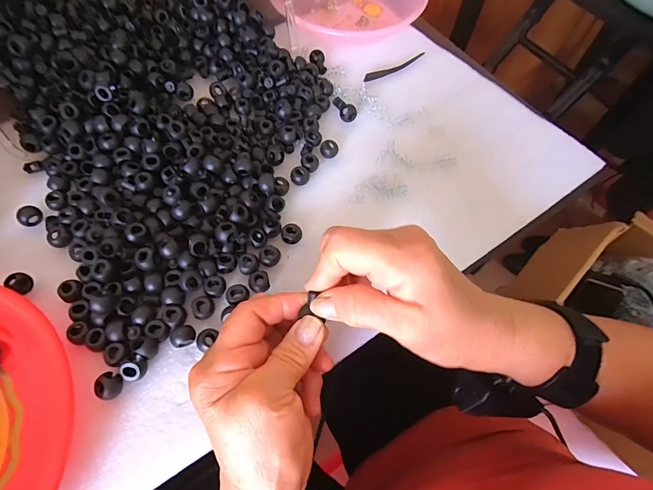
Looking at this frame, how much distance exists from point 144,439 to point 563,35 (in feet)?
5.171

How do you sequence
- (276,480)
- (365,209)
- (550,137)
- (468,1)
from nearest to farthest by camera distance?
1. (276,480)
2. (365,209)
3. (550,137)
4. (468,1)

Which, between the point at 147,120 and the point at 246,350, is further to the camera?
the point at 147,120

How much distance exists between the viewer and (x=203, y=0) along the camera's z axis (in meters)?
0.408

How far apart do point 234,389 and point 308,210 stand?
179mm

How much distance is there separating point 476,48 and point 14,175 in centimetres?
114.6

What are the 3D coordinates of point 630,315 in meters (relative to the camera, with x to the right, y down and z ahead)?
(0.437, 0.102, 0.539)

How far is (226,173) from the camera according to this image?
33.8cm

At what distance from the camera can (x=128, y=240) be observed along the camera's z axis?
29.9 cm

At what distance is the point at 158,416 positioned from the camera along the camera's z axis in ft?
0.853

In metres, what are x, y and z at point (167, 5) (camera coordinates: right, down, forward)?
(-0.179, -0.270, 0.422)

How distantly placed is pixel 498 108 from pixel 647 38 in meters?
0.312

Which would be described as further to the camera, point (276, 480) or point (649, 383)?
point (649, 383)

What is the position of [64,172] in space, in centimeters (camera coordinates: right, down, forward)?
(-23.6, -6.6, 33.8)

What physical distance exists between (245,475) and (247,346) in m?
0.066

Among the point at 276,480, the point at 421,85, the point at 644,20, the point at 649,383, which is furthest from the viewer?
the point at 644,20

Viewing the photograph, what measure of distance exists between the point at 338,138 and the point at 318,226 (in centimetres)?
10.7

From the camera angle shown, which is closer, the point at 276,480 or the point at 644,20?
the point at 276,480

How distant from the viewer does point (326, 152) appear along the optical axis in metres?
0.367

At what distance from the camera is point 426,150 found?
377mm

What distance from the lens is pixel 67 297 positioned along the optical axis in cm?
28.5

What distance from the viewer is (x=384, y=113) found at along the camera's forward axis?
40.1 centimetres

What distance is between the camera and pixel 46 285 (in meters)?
0.298
